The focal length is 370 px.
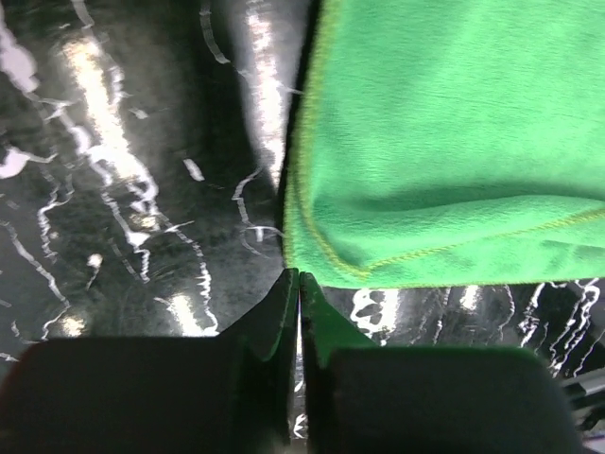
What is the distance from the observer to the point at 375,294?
0.214 meters

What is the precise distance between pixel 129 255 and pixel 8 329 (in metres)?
0.067

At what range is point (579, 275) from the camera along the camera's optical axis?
9.20 inches

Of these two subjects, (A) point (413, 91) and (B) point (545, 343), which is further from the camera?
(B) point (545, 343)

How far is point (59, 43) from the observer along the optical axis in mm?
110

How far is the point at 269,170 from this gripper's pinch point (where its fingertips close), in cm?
4.6

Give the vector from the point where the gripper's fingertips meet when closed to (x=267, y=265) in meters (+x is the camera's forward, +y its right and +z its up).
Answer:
(0.031, -0.016, 0.002)

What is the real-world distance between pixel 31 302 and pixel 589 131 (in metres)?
0.266

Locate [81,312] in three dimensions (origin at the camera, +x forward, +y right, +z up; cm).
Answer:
(16.9, -10.3, -3.8)

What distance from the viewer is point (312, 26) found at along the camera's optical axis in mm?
125

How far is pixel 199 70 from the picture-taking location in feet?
0.407

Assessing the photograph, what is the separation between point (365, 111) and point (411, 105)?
1.9 centimetres

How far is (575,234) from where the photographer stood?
0.195m

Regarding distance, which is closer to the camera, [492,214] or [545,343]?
[492,214]

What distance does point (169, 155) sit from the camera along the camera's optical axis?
0.138 metres

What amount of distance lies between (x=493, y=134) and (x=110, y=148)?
6.14 inches

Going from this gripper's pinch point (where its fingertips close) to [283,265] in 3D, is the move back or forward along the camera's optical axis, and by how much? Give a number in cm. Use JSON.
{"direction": "forward", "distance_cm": 3.4}

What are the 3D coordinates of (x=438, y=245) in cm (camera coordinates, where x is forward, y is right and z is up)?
(17.7, 6.5, -0.7)

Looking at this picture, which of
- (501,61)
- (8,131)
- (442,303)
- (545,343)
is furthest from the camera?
(545,343)

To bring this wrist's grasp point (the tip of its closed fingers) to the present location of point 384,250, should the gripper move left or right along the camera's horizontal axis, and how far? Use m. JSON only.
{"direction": "right", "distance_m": 0.040}

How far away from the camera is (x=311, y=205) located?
6.17 inches

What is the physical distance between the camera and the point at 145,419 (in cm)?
2.9

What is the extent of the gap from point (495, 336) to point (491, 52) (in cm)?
21.7

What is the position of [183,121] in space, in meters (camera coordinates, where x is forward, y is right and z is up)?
(0.132, -0.043, 0.039)

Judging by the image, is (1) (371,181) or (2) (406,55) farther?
(1) (371,181)

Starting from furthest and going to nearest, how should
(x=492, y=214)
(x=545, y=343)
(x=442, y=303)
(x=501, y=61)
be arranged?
1. (x=545, y=343)
2. (x=442, y=303)
3. (x=492, y=214)
4. (x=501, y=61)

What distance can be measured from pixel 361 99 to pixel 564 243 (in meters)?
0.157
